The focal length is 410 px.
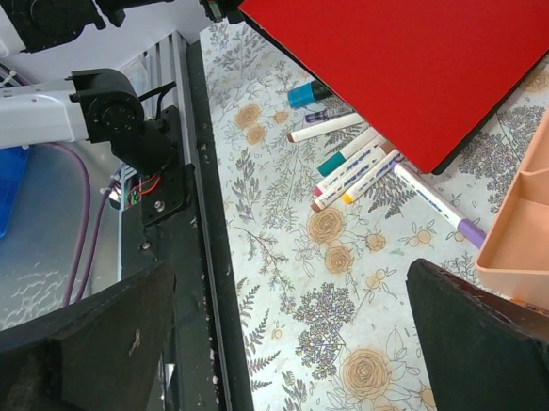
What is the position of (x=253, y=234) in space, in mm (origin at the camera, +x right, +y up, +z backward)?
(-22, -32, -451)

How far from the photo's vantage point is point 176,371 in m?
0.417

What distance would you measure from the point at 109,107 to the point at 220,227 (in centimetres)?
18.3

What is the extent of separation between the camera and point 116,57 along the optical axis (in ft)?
2.570

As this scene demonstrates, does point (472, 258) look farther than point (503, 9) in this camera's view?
No

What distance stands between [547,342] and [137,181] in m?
0.584

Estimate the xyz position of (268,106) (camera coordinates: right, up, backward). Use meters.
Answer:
(-0.007, 0.129, -0.537)

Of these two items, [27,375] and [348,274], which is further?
[348,274]

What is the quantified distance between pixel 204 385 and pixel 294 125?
306 mm

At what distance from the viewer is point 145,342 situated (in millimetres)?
120

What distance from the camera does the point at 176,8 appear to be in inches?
28.92

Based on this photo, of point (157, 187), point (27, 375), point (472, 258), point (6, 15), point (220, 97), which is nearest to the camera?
point (27, 375)

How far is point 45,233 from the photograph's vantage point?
2.166ft

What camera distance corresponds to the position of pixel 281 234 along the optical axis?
0.433 meters

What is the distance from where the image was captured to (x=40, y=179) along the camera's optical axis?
752mm

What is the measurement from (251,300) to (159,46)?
55.4 cm

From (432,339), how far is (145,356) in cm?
8.6

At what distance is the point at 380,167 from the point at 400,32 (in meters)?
0.123

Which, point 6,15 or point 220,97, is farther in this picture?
point 220,97

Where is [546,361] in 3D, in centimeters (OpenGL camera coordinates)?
(4.5, -2.6, -6.5)

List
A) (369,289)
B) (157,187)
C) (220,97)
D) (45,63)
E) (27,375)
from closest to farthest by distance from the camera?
(27,375), (369,289), (157,187), (220,97), (45,63)

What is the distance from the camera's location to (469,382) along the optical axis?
0.308 ft

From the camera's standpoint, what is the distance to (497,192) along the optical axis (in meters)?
0.340
